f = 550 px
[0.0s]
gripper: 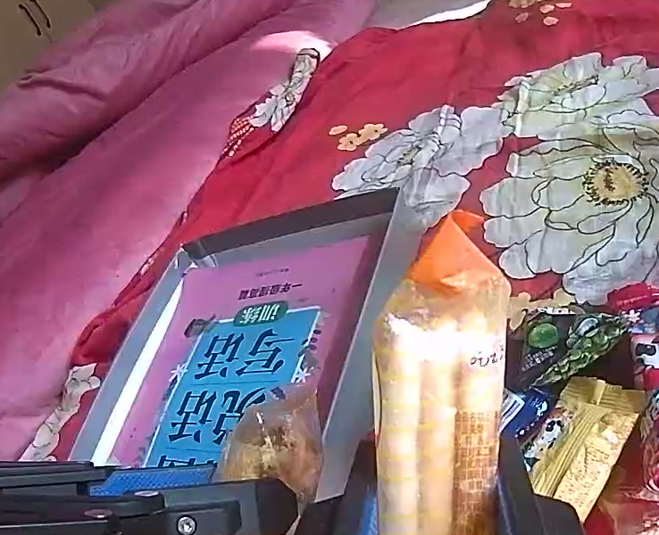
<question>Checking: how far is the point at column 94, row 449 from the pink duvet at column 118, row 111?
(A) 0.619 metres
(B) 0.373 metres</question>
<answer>(A) 0.619 metres</answer>
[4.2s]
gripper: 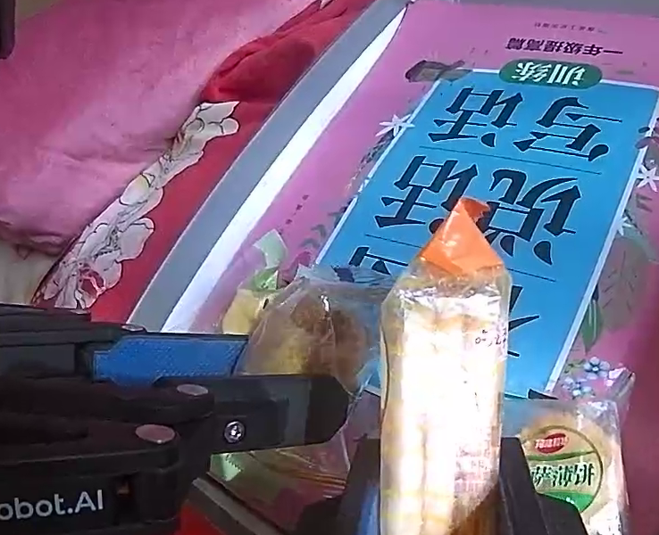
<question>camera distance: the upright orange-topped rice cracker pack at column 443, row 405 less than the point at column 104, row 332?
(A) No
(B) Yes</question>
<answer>(B) Yes</answer>
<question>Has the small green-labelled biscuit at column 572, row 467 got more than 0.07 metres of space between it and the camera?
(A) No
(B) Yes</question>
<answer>(B) Yes</answer>
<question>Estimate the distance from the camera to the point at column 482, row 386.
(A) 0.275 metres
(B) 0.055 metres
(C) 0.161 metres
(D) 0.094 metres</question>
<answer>(D) 0.094 metres</answer>
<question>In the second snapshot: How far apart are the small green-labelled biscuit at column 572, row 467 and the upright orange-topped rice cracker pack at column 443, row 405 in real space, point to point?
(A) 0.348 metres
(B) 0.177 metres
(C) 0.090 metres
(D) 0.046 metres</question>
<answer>(D) 0.046 metres</answer>
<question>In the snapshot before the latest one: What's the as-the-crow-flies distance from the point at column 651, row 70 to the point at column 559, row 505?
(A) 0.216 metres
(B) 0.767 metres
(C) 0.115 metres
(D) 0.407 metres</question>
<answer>(D) 0.407 metres</answer>
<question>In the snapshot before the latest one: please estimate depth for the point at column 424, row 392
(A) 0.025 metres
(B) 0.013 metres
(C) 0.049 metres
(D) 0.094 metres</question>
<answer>(D) 0.094 metres</answer>
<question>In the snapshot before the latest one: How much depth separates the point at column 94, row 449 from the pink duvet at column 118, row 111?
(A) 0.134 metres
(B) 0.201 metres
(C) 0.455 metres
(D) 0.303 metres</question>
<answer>(C) 0.455 metres</answer>
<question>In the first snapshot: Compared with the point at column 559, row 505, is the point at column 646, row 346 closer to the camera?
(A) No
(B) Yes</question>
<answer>(A) No</answer>
